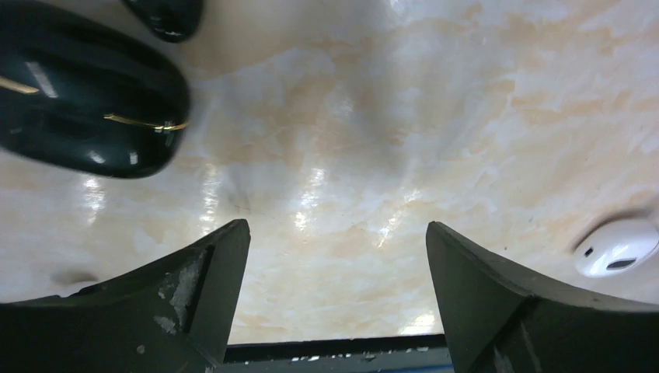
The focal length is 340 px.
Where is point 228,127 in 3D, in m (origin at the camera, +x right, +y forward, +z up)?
(-0.039, 0.123, 0.022)

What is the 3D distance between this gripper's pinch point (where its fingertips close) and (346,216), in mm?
25

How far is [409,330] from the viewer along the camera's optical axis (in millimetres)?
317

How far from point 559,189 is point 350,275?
0.439 ft

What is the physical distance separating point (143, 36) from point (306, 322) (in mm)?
225

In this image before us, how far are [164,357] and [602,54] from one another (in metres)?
0.18

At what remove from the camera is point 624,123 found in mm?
160

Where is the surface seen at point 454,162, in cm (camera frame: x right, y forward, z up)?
(5.6, 15.9, 1.1)

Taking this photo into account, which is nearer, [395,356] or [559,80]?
[559,80]

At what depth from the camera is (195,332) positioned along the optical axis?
0.10m

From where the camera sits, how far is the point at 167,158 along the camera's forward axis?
0.10 m

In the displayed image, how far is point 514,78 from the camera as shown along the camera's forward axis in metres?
0.13

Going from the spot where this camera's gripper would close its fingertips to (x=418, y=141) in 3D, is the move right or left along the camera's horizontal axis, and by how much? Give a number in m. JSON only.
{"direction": "right", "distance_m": 0.036}

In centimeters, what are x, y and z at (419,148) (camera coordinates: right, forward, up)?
(3.7, 14.8, 1.7)

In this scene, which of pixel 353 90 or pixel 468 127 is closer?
pixel 353 90

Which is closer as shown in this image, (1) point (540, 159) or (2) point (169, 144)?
(2) point (169, 144)

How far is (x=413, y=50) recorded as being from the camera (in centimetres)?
11.4

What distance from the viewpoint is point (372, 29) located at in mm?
107

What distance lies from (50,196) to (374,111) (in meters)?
0.13

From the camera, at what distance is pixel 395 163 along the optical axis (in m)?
0.15

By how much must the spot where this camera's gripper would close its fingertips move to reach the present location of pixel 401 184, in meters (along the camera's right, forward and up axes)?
(0.032, 0.014, 0.020)

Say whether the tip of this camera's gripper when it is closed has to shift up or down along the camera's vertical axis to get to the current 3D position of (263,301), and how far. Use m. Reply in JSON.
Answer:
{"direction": "down", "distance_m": 0.058}

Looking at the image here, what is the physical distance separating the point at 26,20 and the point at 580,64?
0.18 meters

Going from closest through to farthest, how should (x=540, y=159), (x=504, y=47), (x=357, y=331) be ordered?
1. (x=504, y=47)
2. (x=540, y=159)
3. (x=357, y=331)

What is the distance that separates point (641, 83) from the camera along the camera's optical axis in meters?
0.14

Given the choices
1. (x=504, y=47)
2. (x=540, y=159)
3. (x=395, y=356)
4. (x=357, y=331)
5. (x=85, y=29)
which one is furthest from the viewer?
(x=395, y=356)

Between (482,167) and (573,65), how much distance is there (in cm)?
5.6
